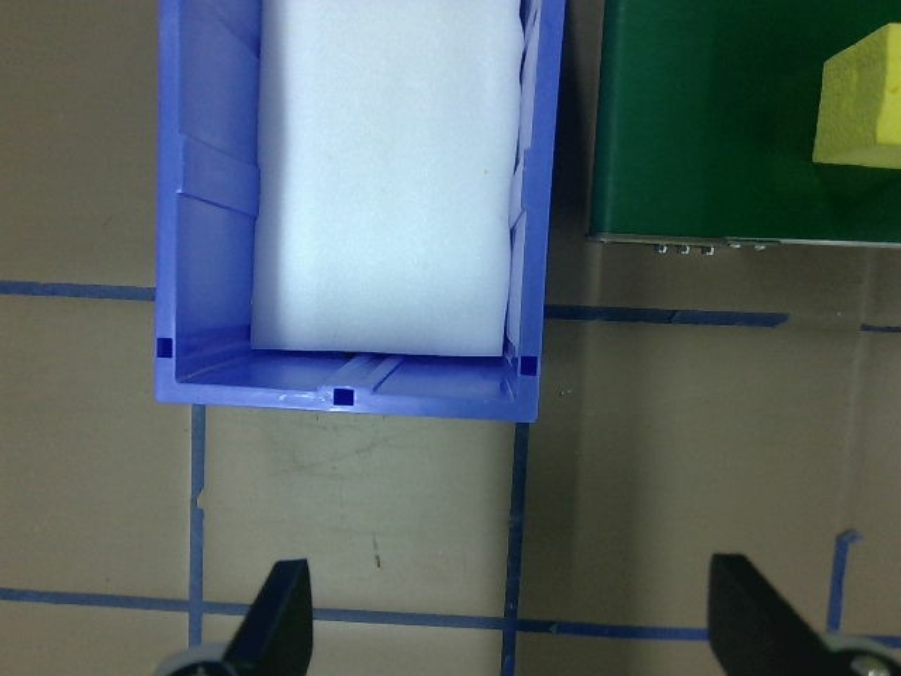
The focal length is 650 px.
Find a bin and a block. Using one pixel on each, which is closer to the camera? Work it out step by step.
Bin: pixel (211, 211), depth ~ 36.8 cm
Block: pixel (862, 104), depth ~ 32.5 cm
Depths: 32.5 < 36.8
Closer: block
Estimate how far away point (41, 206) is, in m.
0.473
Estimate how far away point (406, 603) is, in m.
0.492
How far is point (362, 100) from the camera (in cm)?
42.1
